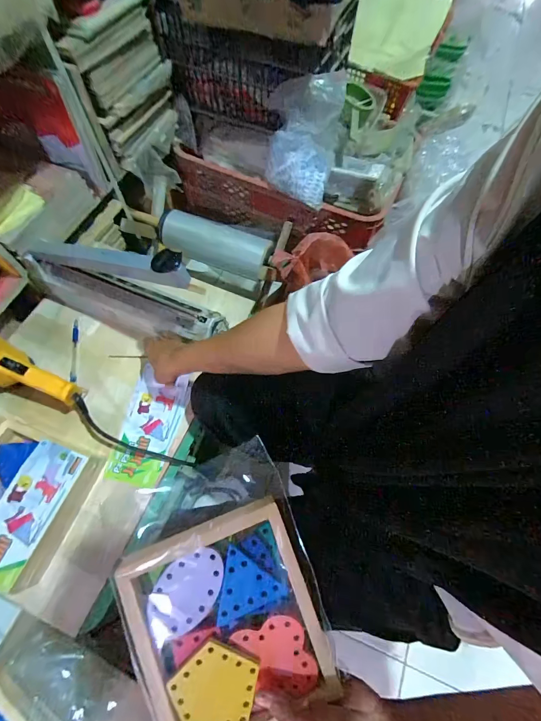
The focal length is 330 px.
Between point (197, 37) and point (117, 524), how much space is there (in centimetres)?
102.6

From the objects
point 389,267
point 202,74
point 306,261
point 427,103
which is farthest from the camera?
point 427,103

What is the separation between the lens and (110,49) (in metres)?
0.615

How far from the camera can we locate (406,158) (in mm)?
858

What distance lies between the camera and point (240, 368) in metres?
0.430

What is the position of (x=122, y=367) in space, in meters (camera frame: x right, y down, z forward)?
(-0.279, 0.013, 0.617)

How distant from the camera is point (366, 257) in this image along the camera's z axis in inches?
11.51

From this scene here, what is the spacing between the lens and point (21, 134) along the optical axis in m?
0.636

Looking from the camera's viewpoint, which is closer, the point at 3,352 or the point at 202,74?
the point at 3,352

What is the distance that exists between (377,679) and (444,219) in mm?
883

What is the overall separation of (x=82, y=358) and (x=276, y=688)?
1.860 feet

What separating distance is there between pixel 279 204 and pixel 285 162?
4.33 inches

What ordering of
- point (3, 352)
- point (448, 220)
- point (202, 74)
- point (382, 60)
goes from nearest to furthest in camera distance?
point (448, 220) → point (3, 352) → point (202, 74) → point (382, 60)

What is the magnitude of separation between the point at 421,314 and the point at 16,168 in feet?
2.777

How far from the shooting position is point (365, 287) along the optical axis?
0.881ft

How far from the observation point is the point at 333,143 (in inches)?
31.53

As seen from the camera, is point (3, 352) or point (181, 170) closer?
point (3, 352)

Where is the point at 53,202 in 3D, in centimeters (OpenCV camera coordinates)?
(-40.2, -29.3, 60.7)

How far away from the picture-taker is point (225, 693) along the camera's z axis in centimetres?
29.6

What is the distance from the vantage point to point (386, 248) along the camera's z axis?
0.897ft

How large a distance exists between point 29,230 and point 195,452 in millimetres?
506

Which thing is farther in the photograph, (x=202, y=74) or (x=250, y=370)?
(x=202, y=74)

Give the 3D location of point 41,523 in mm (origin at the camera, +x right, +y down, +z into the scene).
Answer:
(-316, 226, 453)
